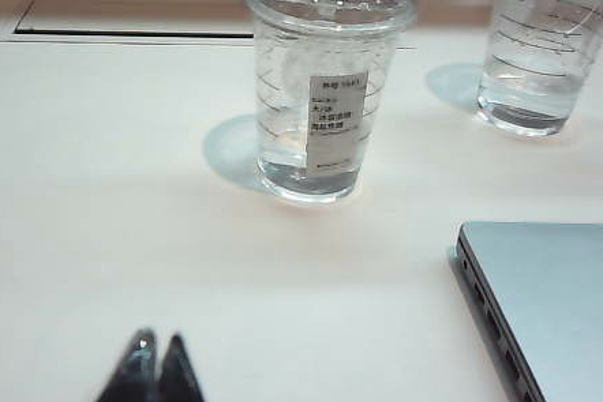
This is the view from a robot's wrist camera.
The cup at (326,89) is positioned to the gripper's right.
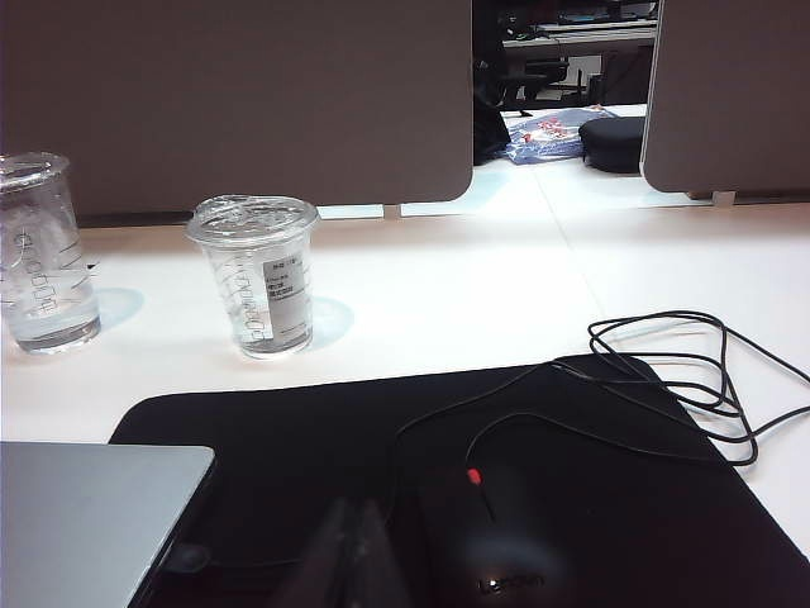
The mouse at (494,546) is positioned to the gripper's right.
